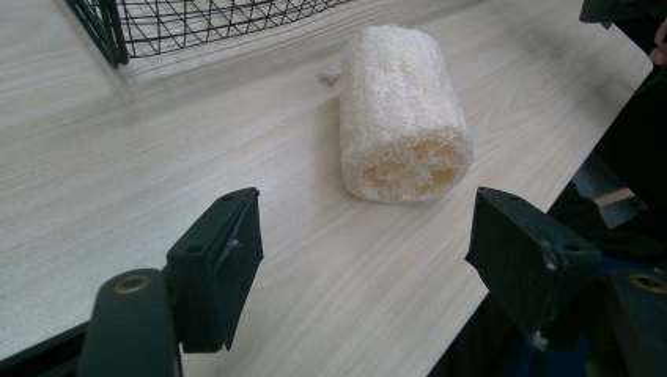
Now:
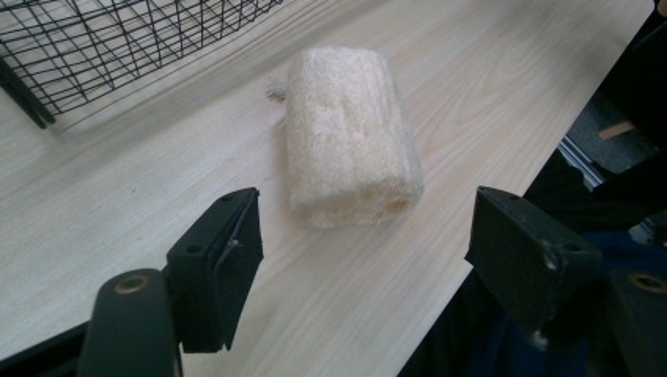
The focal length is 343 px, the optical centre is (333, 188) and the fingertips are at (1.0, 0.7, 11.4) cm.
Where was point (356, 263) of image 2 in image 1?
[396, 240]
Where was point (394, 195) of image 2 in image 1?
[447, 156]
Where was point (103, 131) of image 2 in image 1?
[165, 83]
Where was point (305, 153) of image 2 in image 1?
[364, 108]
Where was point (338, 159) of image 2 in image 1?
[399, 109]
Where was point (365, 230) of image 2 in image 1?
[406, 209]
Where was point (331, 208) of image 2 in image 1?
[384, 165]
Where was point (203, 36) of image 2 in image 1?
[266, 22]
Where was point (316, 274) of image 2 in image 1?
[358, 243]
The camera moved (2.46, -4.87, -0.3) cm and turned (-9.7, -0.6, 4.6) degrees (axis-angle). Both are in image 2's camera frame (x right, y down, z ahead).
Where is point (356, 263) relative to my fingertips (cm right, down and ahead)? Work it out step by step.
Match in image 1: (396, 240)
Lens distortion: small
With the camera's turn undone = (396, 240) rotated by (9.7, 0.6, -4.6) degrees = (401, 176)
Parallax in y = 176 − 263 = -87 px
Pixels from centre = 176 − 188 = -12 px
Depth = (focal length × move down − pixels from centre × move ahead) ÷ parallax = (343 × (-4.87) − (-12) × (-0.3)) ÷ (-87) = (-1670.41 − 3.6) ÷ (-87) = -1674.01 ÷ (-87) = 19.2 cm
Right of the camera = (x − centre x) × depth ÷ focal length = (356 − 333) × 19.2 ÷ 343 = 1.3 cm
Down from the camera = (y − centre y) × depth ÷ focal length = (263 − 188) × 19.2 ÷ 343 = 4.2 cm
Offset = (right, down, depth) − fingertips = (1.3, 4.2, 19.2) − (1.0, 0.7, 11.4) = (0.3, 3.5, 7.8) cm
Would the fingertips close on that exact spot? no
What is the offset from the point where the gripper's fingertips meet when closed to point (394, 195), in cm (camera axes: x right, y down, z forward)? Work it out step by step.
Match in image 1: (447, 156)
Lens distortion: small
With the camera's turn undone = (447, 156) rotated by (9.7, 0.6, -4.6) degrees = (449, 86)
Parallax in y = 86 − 195 = -109 px
Pixels from centre = 86 − 188 = -102 px
Depth = (focal length × move down − pixels from centre × move ahead) ÷ parallax = (343 × (-4.87) − (-102) × (-0.3)) ÷ (-109) = (-1670.41 − 30.6) ÷ (-109) = -1701.01 ÷ (-109) = 15.6 cm
Right of the camera = (x − centre x) × depth ÷ focal length = (394 − 333) × 15.6 ÷ 343 = 2.8 cm
Down from the camera = (y − centre y) × depth ÷ focal length = (195 − 188) × 15.6 ÷ 343 = 0.3 cm
Offset = (right, down, depth) − fingertips = (2.8, 0.3, 15.6) − (1.0, 0.7, 11.4) = (1.8, -0.4, 4.2) cm
Would the fingertips close on that exact spot? no
